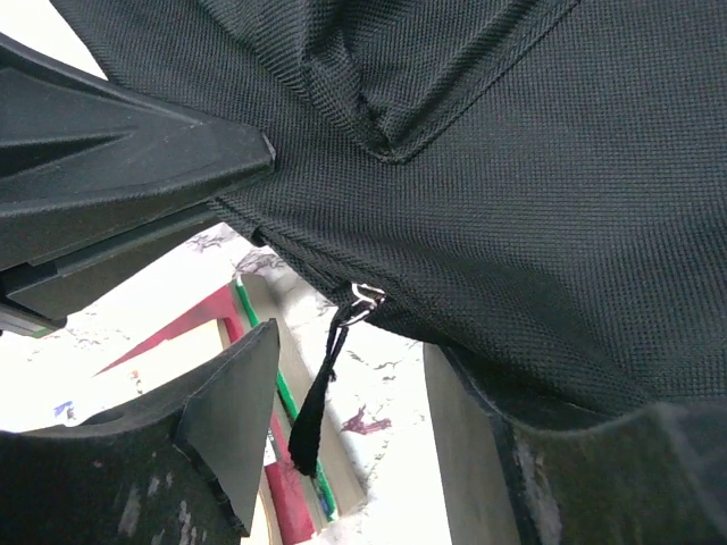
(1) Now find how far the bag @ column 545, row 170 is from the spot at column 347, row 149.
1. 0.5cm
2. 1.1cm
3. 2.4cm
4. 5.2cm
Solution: 4.
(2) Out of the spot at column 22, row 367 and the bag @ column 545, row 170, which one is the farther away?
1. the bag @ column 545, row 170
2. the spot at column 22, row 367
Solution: 2.
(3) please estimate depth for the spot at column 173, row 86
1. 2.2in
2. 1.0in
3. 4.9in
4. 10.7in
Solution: 3.
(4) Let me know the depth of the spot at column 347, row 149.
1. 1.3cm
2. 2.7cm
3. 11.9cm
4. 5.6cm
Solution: 3.
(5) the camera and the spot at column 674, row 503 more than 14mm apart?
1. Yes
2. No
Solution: 1.
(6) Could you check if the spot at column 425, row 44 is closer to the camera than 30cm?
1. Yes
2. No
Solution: 1.
